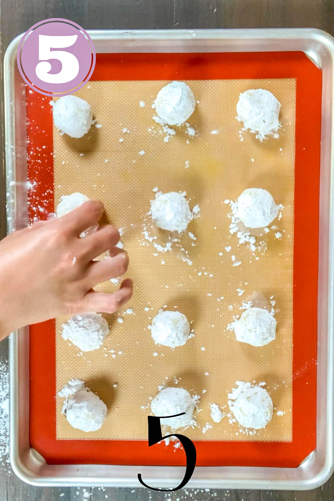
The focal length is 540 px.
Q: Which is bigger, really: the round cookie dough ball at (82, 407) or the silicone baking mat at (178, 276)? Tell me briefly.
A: It's the silicone baking mat.
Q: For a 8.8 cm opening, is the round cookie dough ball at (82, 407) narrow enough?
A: yep
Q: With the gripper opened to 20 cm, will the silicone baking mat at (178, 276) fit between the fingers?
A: nope
